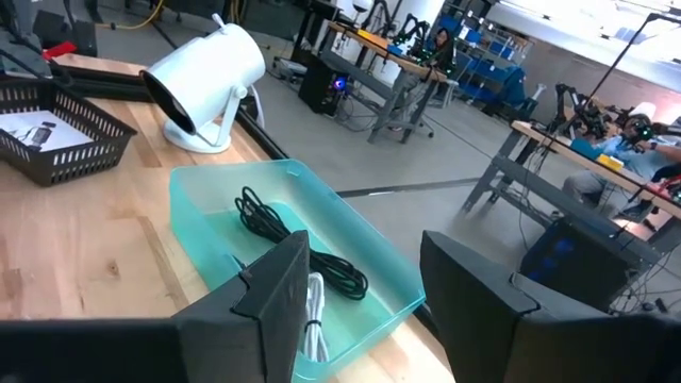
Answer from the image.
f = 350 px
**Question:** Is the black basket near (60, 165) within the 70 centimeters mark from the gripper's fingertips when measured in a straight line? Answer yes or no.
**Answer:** Yes

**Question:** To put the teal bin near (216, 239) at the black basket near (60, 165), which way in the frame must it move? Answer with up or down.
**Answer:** Up

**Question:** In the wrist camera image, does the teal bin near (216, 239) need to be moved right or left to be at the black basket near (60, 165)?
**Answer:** Left

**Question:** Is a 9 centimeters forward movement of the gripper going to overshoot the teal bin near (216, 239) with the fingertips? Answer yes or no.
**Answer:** No

